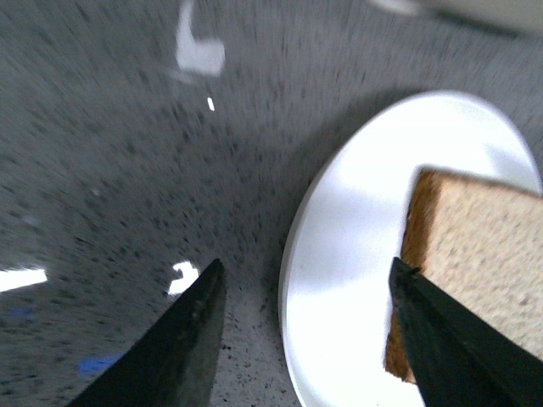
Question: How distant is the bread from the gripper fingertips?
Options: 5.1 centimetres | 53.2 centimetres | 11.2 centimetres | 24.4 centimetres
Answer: 11.2 centimetres

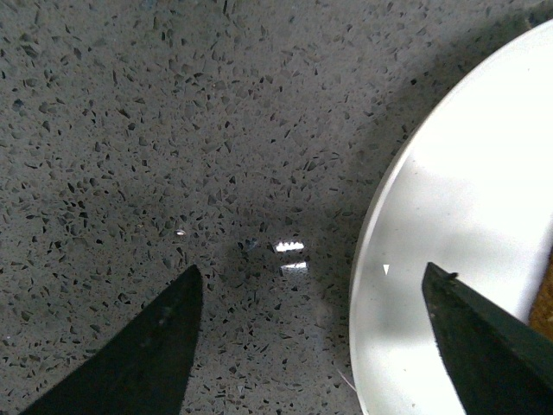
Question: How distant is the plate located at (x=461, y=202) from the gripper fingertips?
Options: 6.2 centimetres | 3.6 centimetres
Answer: 6.2 centimetres

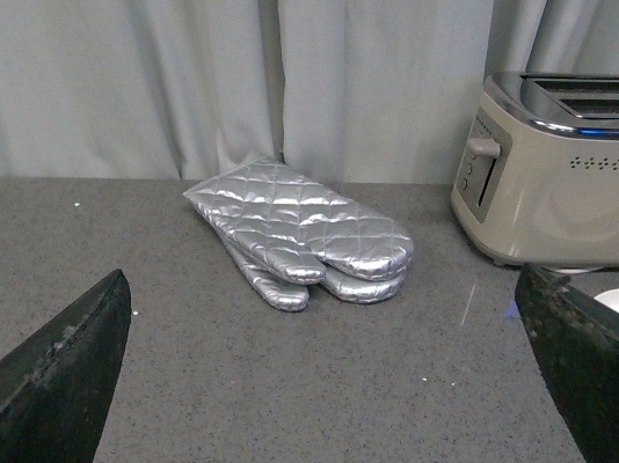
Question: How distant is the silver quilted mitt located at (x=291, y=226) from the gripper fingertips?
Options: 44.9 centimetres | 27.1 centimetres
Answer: 44.9 centimetres

